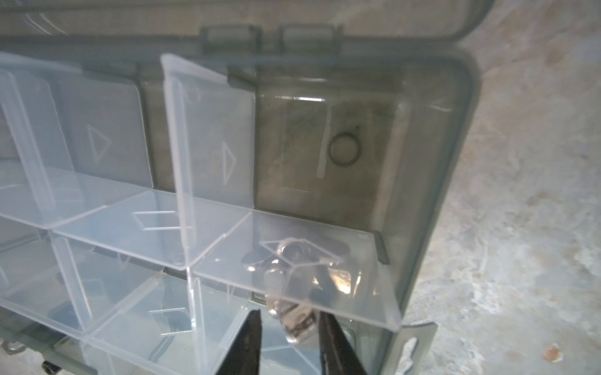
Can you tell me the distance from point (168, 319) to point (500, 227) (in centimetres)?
18.3

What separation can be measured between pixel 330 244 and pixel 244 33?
0.08m

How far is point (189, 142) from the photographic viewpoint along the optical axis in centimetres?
6.5

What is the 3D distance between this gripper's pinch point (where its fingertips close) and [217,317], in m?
0.03

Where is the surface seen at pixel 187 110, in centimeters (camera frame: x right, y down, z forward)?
(-3.1, -2.6, 6.2)

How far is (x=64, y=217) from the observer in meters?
0.10

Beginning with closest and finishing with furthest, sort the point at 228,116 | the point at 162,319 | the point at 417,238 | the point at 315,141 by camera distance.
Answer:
the point at 417,238, the point at 228,116, the point at 315,141, the point at 162,319

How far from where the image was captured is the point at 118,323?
0.12 metres

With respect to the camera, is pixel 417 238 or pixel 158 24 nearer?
pixel 417 238

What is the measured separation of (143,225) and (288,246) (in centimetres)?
7.0

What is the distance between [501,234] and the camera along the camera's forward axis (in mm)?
98

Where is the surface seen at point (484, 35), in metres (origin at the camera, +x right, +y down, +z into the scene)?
(0.073, -0.059, 0.079)

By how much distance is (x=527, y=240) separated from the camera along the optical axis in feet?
0.31

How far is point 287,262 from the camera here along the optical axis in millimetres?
83

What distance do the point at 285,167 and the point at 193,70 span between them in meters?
0.06

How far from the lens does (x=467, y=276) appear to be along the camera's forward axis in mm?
107

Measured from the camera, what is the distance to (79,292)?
108 millimetres

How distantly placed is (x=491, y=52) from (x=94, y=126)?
17.4cm

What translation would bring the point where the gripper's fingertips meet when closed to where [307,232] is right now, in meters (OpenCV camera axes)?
(0.010, -0.036, 0.011)

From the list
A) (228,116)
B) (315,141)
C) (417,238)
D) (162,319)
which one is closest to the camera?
(417,238)

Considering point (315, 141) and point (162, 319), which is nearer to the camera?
point (315, 141)

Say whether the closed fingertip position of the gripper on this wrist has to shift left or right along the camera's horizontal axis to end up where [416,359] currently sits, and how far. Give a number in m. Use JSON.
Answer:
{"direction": "right", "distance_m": 0.051}

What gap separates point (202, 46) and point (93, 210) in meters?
0.10

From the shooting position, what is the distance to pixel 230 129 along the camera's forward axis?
0.09 metres

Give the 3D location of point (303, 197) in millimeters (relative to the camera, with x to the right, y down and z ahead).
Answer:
(7, -2, 116)

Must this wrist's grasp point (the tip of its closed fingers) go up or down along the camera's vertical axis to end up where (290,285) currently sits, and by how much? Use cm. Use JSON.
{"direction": "up", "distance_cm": 2.4}

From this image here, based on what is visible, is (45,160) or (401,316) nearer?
(401,316)
